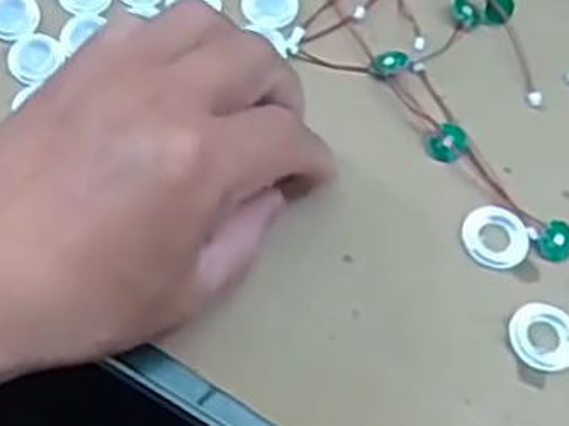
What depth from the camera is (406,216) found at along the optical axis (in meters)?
0.392

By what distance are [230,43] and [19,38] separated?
0.104m

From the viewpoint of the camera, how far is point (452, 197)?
39.7 centimetres

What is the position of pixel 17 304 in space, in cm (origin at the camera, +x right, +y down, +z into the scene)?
(-7.9, 2.8, 28.3)

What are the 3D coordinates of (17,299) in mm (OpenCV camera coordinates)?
(-78, 26, 283)

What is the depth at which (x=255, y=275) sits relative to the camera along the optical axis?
0.370 meters

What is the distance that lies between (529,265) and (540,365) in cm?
3.6

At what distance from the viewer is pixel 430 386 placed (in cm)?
37.2

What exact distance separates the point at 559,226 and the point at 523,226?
13mm

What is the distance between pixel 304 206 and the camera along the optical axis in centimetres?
38.4

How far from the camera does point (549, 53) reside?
422 mm

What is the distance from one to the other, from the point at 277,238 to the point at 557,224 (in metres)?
0.103

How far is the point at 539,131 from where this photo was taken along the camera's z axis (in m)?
0.411

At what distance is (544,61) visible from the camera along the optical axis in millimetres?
420

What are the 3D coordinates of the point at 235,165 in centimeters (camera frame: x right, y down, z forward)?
(-1.6, -1.5, 31.0)

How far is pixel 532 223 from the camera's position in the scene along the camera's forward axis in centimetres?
39.3
